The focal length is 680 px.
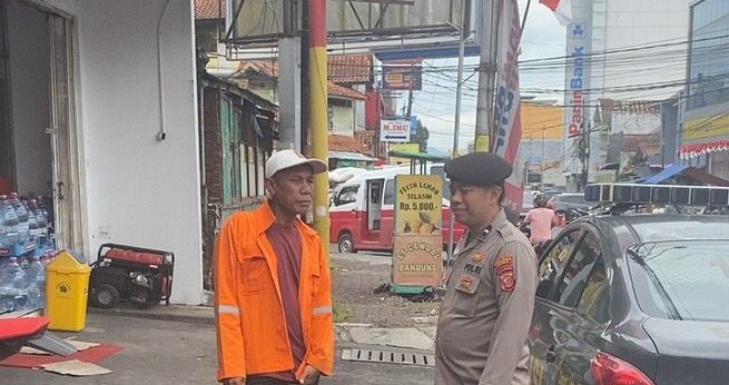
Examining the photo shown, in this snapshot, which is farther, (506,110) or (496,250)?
(506,110)

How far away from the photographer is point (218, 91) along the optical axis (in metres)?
9.70

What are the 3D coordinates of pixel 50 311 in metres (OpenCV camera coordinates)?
(-3.00, 1.13, 6.52)

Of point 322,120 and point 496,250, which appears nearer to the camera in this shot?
point 496,250

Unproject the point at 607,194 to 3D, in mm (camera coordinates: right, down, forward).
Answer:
(1453, 10, 4040)

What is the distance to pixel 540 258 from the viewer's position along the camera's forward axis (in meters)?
4.79

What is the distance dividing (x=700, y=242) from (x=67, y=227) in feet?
21.9

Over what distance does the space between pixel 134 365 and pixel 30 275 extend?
7.17ft

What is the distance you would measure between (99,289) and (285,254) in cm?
539

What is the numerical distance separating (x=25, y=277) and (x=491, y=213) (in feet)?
19.5

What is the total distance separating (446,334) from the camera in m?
2.71

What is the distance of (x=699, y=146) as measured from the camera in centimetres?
3063

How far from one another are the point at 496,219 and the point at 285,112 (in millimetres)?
4972

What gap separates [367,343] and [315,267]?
14.7 ft

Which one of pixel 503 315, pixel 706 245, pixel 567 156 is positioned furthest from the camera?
pixel 567 156

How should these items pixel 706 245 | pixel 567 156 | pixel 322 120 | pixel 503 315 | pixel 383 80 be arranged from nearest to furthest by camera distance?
pixel 503 315, pixel 706 245, pixel 322 120, pixel 383 80, pixel 567 156

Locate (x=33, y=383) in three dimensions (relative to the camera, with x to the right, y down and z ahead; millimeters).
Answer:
(-2406, 1390, 4962)

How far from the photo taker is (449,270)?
306cm

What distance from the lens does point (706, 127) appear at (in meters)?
29.8

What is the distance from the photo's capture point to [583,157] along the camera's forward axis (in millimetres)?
48817

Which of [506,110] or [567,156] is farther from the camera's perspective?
[567,156]

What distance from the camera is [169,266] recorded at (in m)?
7.65

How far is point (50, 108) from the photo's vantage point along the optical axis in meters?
7.56
